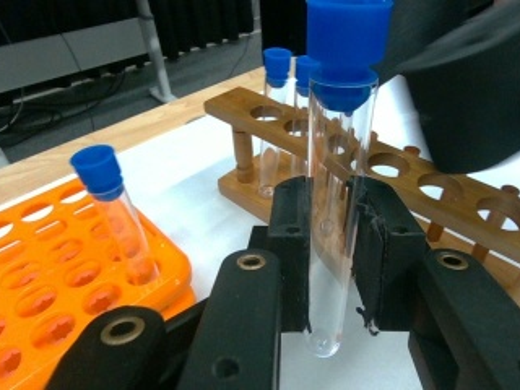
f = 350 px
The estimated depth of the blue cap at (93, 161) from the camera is 14 cm.
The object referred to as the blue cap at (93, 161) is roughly 2 cm long.
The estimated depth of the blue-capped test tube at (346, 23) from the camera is 5 cm.
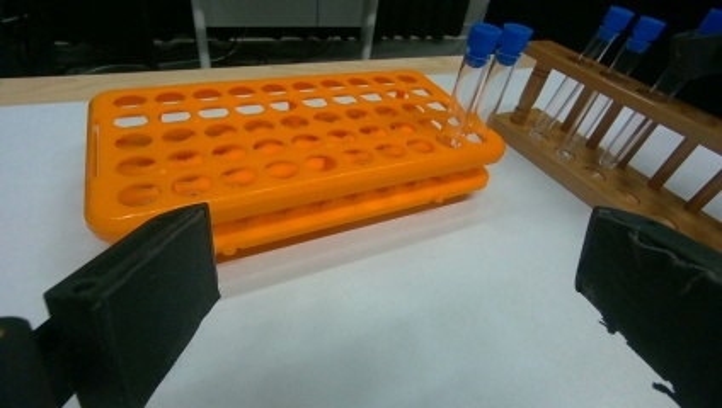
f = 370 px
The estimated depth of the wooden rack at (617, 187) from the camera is 29 cm.
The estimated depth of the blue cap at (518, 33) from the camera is 20 cm.
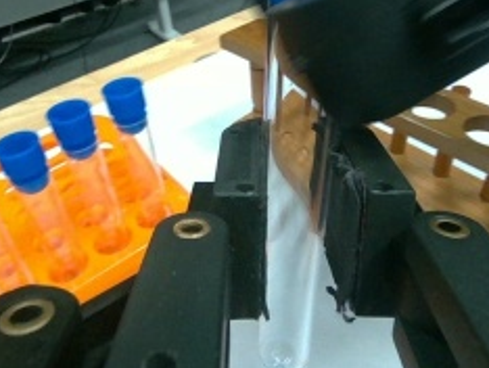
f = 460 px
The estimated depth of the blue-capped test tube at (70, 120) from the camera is 17 cm.
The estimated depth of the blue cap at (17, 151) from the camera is 16 cm.
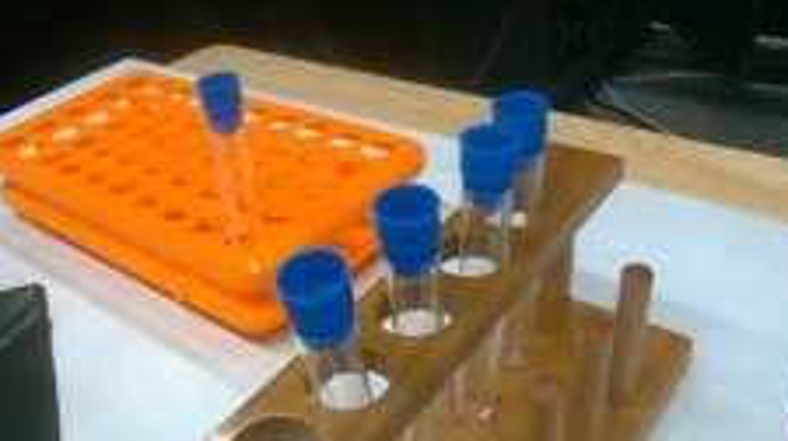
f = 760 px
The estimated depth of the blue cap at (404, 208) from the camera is 19 cm.
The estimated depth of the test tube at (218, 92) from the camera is 28 cm.
